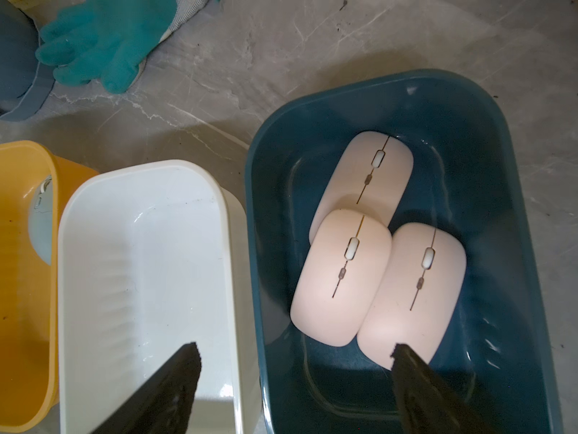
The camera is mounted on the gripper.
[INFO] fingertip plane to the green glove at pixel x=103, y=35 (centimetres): 26.7
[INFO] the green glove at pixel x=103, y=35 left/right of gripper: left
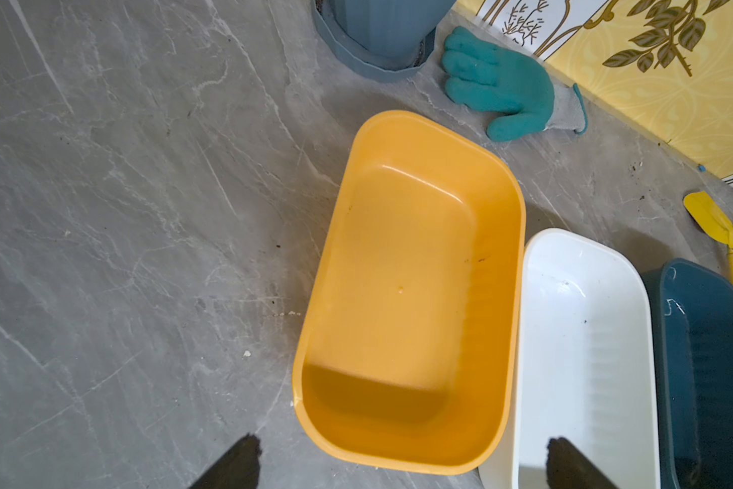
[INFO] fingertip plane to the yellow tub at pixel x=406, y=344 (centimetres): 17.6
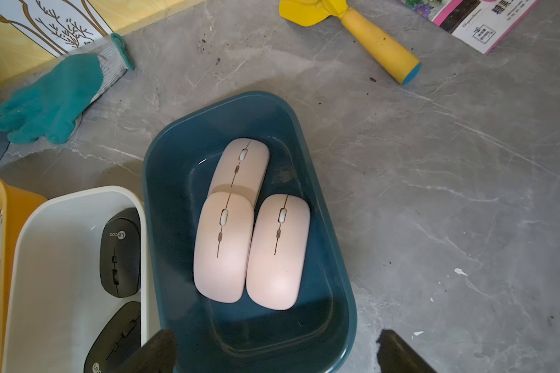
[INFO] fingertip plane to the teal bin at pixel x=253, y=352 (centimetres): 9.4
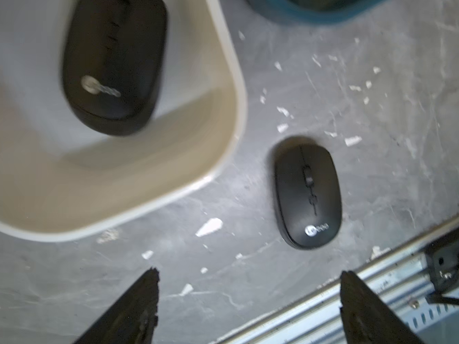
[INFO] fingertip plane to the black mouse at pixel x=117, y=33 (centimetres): 9.7
